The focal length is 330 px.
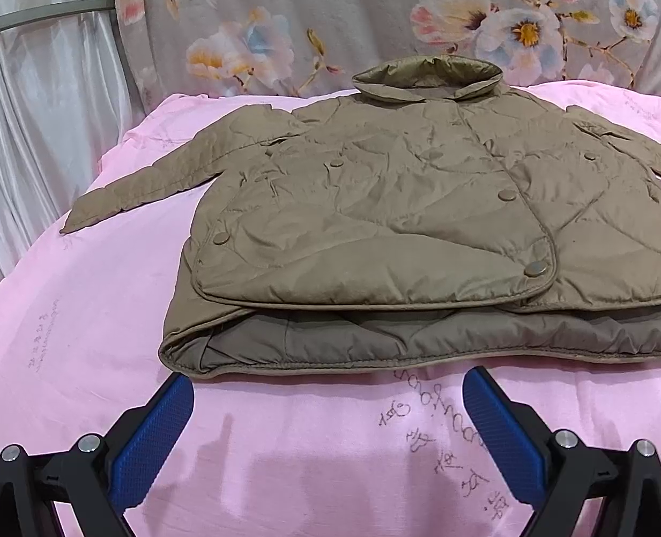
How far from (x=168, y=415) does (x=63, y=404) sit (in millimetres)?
211

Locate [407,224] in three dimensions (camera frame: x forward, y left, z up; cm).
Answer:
(21.8, -5.2, 3.0)

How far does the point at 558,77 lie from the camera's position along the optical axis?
0.54m

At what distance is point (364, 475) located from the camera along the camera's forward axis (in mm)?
129

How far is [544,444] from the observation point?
63 mm

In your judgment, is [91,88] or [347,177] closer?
[347,177]

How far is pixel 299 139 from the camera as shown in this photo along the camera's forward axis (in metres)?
0.42

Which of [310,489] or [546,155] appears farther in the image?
[546,155]

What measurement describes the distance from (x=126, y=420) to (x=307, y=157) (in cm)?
32.2

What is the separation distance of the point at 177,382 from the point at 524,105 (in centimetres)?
56.4

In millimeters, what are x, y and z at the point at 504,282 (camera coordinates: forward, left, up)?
(148, -87, -7)

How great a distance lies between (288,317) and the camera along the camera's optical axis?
0.604 ft

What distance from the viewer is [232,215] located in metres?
0.27

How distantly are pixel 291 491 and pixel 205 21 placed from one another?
860 mm

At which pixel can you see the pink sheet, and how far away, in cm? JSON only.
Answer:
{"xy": [316, 462], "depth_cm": 13.8}

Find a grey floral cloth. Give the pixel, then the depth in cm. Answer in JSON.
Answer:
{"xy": [379, 13], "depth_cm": 52.7}

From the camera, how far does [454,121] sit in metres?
0.41

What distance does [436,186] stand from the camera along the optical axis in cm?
24.9

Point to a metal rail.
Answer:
(5, 23)

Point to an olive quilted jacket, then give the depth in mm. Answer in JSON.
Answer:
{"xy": [411, 216], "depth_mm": 227}

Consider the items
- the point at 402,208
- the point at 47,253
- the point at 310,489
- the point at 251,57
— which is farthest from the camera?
the point at 251,57
